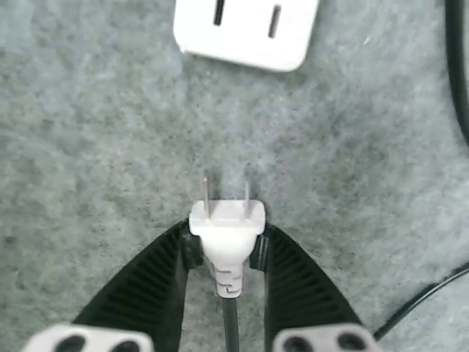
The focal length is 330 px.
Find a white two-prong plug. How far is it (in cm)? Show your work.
Pixel: (225, 221)
Opposite edges: (189, 223), (252, 247)
Size in pixels = √((252 − 189)² + (247 − 223)²) = 67 px
True size ≈ 2.3 cm
Depth = focal length × true size ÷ size in pixels = 330 × 2.3 ÷ 67 = 11.3 cm
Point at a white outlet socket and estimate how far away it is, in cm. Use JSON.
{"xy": [248, 26], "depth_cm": 7.2}
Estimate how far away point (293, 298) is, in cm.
8.8
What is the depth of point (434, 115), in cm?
10.7
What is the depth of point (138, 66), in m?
0.094
